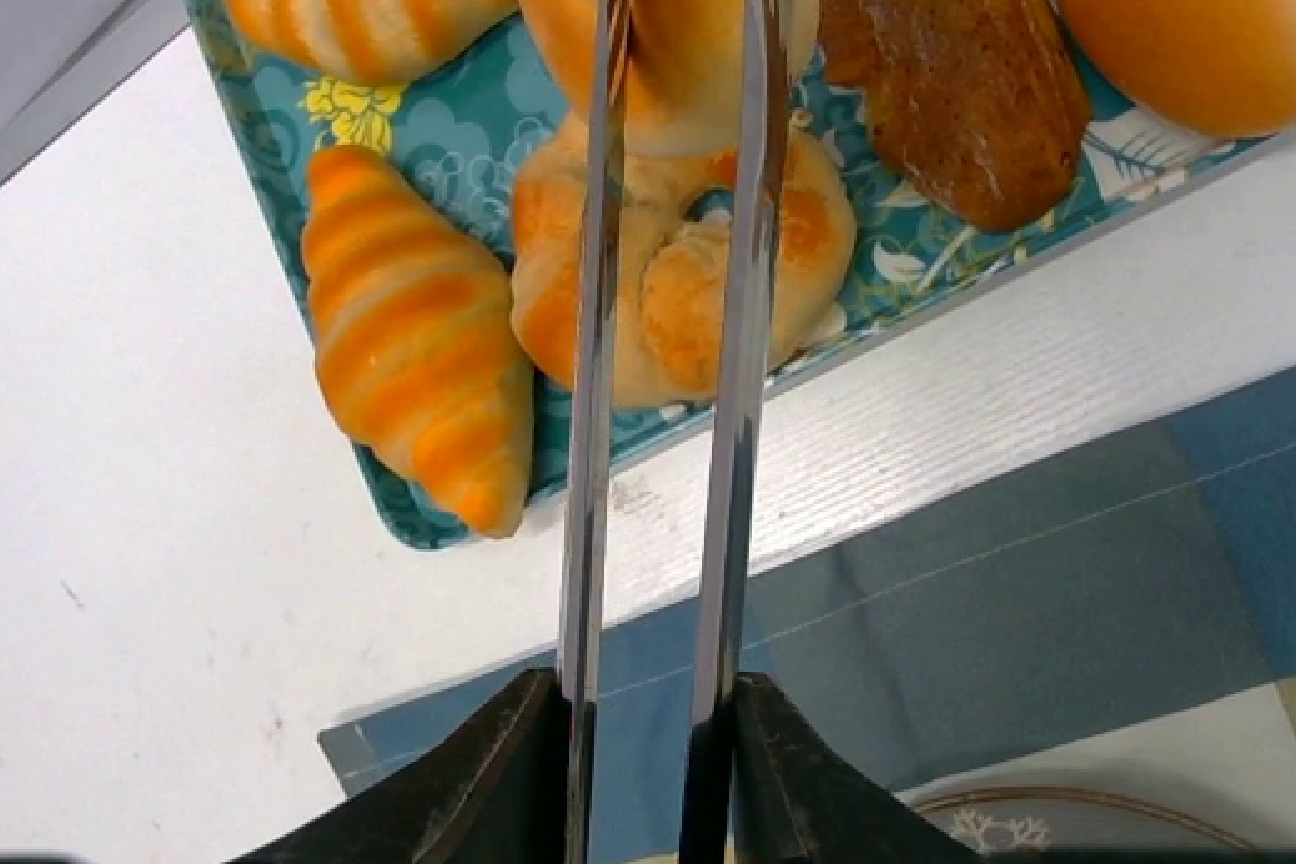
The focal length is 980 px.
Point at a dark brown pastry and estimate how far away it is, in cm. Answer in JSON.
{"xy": [957, 76], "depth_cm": 26.3}
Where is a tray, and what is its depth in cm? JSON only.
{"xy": [495, 101], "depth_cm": 34.5}
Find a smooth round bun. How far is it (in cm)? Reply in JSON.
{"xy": [1194, 26], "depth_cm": 23.4}
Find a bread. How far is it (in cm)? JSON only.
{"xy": [807, 213], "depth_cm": 28.2}
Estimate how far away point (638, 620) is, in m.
0.343
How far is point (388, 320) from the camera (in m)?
0.311
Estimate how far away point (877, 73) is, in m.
0.281
